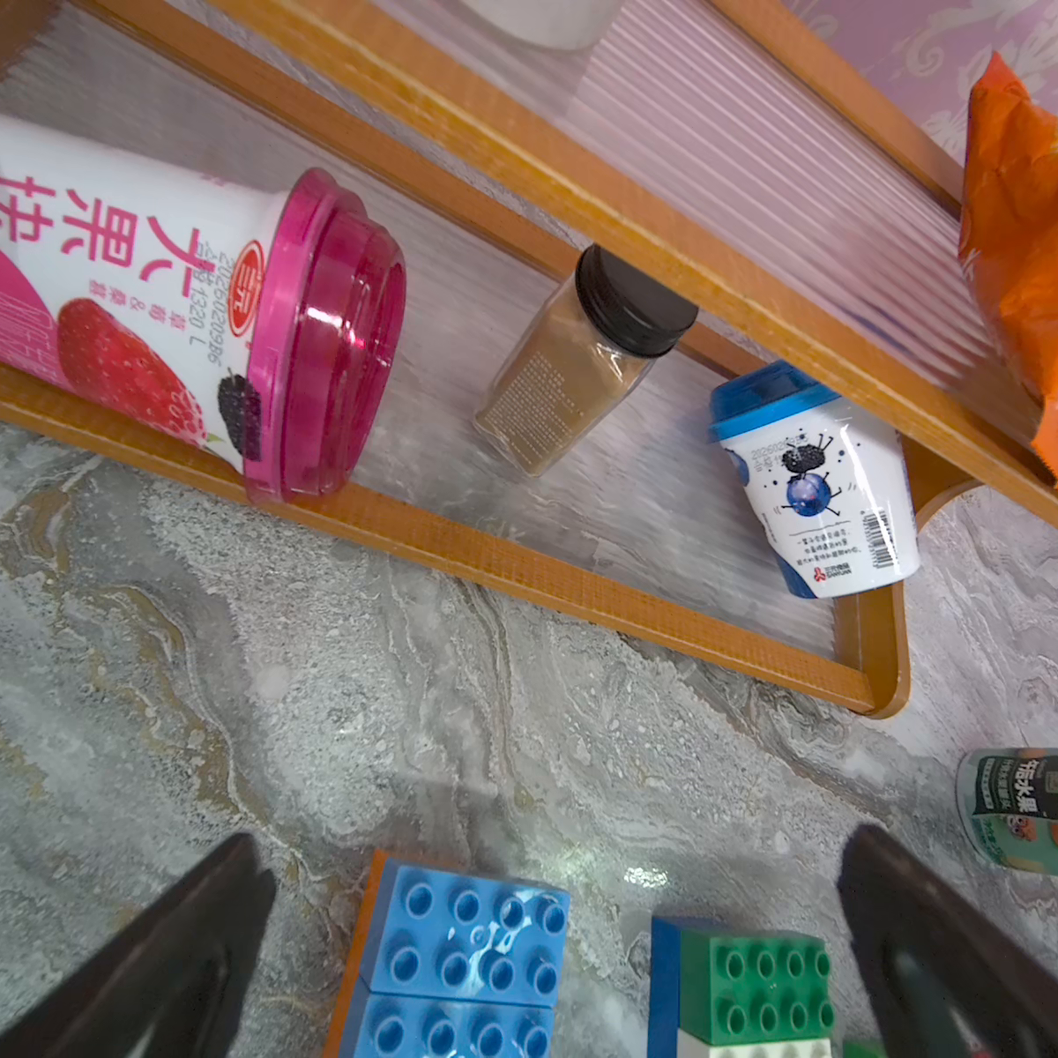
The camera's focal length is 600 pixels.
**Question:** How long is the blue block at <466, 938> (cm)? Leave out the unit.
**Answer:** 6.5

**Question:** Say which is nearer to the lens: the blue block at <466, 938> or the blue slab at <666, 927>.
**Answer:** blue block

